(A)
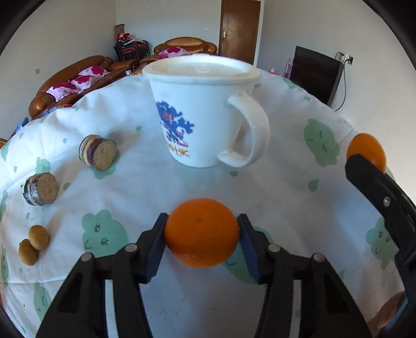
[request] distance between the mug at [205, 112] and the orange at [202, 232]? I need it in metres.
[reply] 0.080
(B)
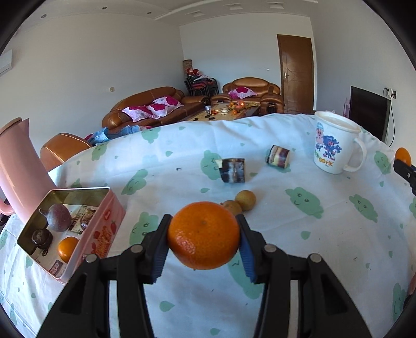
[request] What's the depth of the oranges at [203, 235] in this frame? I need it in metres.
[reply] 0.085
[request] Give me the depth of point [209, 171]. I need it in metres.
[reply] 0.281
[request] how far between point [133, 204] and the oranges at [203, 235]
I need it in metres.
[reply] 0.185
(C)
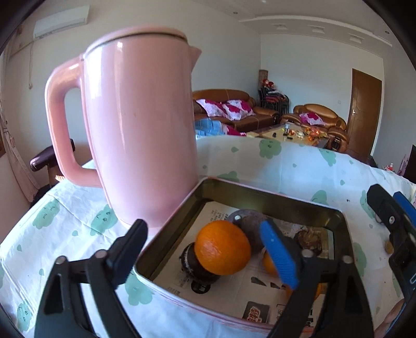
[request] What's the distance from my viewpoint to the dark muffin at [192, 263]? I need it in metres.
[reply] 0.124
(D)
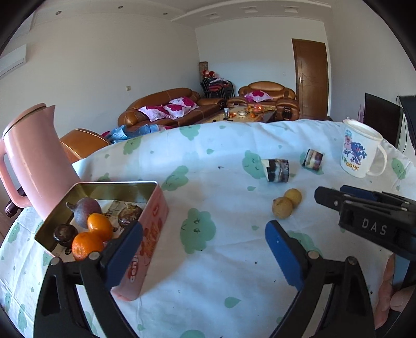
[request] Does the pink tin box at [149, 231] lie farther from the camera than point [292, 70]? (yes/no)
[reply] No
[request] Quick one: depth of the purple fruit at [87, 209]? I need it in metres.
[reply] 0.184
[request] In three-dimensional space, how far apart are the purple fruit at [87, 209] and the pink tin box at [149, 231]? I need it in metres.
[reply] 0.109
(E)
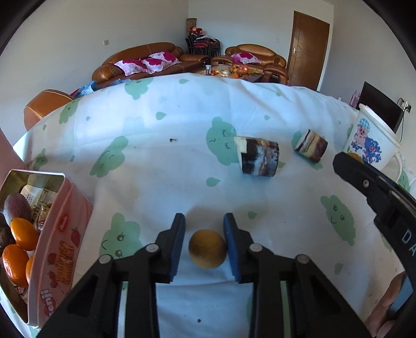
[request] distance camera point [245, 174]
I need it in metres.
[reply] 0.162
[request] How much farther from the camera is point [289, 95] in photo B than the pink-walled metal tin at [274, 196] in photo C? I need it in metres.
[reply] 3.057
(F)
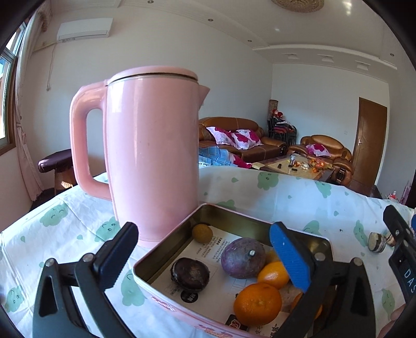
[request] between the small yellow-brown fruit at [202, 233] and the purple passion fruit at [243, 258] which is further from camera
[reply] small yellow-brown fruit
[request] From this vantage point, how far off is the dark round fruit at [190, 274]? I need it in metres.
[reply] 0.139
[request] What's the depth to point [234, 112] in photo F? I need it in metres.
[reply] 3.198
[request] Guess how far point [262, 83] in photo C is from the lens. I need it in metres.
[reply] 3.386
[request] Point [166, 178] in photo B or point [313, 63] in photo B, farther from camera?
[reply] point [313, 63] in photo B
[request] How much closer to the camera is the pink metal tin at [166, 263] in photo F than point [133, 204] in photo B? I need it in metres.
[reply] 0.055
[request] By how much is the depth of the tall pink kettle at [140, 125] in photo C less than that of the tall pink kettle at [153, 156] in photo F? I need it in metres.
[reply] 0.037
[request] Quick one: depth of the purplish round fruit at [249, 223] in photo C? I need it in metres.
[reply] 0.142
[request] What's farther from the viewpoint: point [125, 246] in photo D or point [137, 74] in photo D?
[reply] point [137, 74] in photo D
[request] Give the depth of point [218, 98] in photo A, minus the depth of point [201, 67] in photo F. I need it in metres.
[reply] -2.264
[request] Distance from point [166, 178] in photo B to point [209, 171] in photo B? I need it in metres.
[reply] 0.079
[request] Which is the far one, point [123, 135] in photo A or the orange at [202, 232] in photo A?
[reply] point [123, 135] in photo A
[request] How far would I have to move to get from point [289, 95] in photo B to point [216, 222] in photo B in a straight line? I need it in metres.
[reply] 4.384
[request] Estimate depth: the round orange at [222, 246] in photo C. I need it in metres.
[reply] 0.103
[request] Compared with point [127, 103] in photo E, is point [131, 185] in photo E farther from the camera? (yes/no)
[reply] No
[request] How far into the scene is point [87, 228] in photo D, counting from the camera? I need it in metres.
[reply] 0.185
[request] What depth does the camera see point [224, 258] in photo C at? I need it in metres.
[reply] 0.100
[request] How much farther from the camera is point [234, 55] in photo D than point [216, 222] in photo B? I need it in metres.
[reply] 3.137
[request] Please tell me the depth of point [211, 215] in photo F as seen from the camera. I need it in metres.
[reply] 0.239
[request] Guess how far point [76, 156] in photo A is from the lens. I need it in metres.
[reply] 0.164
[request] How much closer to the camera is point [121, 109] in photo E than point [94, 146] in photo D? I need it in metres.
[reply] 0.788
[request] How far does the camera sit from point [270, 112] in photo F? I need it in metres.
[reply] 3.898
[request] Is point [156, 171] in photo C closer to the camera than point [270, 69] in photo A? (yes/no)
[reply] Yes
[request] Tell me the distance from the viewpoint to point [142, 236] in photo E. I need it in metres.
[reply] 0.118
